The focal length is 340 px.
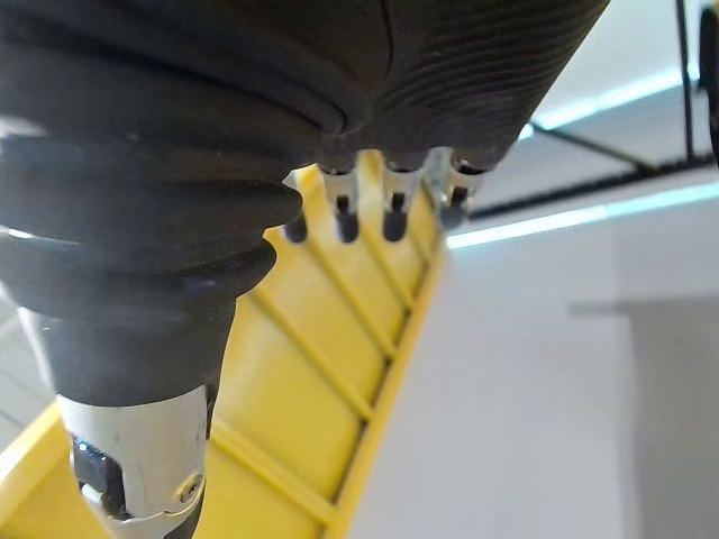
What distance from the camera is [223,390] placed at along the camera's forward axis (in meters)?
0.461

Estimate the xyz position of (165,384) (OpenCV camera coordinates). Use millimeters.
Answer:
(-34, 19, 63)

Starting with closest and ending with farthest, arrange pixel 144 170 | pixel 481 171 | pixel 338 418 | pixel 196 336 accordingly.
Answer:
pixel 144 170 < pixel 196 336 < pixel 481 171 < pixel 338 418

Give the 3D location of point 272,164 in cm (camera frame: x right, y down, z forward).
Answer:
(-1.4, -2.2, 6.2)

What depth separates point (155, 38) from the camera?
0.034m

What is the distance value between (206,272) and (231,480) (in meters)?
0.467

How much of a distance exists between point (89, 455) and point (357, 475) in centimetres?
58.4

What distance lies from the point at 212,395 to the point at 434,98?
3.21 inches

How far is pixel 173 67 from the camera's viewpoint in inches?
1.55

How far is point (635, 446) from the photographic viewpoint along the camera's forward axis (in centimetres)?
70.5

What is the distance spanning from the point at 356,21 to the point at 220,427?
0.478 m

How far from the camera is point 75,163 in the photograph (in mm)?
39

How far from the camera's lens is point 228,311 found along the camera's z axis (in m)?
0.067

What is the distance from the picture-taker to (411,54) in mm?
60

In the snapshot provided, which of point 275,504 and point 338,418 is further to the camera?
point 338,418

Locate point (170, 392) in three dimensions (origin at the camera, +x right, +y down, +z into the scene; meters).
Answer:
(-0.034, 0.021, 0.065)

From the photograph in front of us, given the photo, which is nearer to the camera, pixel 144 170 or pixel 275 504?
pixel 144 170

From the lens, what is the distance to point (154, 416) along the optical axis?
0.065 metres

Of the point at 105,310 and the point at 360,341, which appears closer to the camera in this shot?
the point at 105,310

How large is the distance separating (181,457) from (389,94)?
3.57 inches

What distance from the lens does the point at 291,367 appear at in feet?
1.791

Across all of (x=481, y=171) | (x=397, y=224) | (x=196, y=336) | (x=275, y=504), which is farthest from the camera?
(x=275, y=504)

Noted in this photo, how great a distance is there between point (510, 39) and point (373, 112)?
0.097 ft
